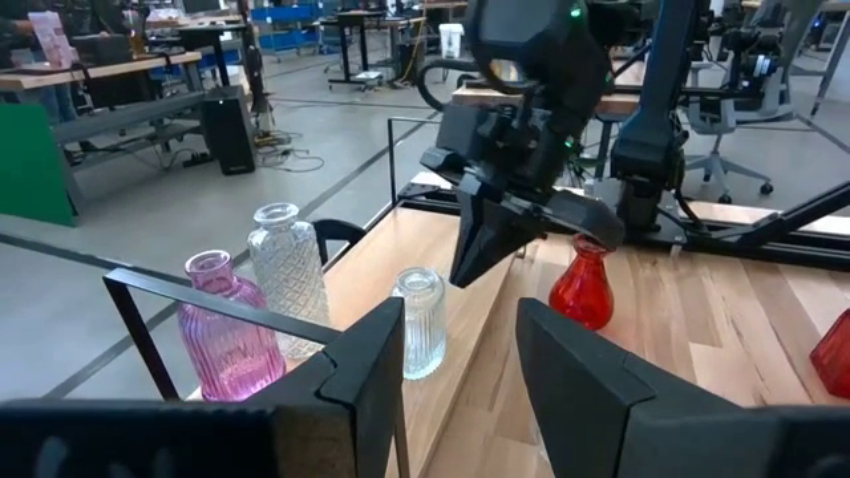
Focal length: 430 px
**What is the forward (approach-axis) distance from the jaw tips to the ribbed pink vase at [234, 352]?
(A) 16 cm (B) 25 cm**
(A)

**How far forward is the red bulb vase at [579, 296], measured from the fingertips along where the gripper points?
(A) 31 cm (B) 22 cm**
(A)

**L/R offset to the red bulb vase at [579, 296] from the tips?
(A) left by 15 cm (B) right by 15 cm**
(B)

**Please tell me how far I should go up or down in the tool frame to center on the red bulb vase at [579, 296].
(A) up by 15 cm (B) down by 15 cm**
(B)

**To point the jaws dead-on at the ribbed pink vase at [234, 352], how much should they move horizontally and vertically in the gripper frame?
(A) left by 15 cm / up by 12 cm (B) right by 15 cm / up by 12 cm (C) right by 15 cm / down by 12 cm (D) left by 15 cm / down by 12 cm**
(D)

